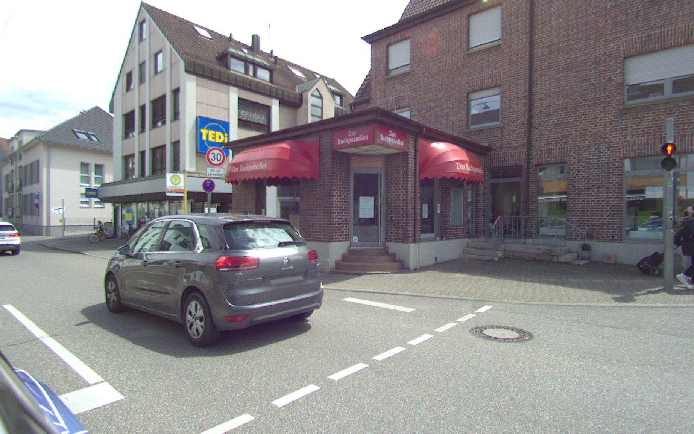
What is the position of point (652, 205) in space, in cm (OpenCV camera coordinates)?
(887, -32, 1089)

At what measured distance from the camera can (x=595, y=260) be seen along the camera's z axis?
1161 cm

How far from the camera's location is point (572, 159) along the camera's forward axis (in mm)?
12086

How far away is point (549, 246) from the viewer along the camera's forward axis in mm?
11924

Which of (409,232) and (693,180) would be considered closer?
(409,232)

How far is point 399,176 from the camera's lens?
10.4 meters

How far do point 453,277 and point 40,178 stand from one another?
39.1 m

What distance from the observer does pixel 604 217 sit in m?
11.5

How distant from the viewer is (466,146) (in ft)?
41.5

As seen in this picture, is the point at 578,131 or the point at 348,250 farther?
the point at 578,131

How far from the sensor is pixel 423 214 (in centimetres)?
1119

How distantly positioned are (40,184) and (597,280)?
4171cm

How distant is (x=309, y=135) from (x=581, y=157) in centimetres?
862

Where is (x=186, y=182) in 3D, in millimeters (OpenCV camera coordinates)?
(-6810, -1428, 15897)

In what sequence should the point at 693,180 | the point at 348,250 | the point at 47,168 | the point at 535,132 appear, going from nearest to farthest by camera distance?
the point at 348,250, the point at 535,132, the point at 693,180, the point at 47,168

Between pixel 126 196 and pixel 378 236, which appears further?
pixel 126 196

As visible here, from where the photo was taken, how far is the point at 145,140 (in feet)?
82.3

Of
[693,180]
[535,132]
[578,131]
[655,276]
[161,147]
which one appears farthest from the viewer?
[161,147]

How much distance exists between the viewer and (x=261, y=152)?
35.7 feet

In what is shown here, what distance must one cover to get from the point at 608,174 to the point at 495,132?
3834 mm

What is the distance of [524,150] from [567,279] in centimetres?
592

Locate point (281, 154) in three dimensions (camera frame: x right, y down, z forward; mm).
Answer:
(-1775, -1648, 10216)

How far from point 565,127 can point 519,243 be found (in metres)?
3.98
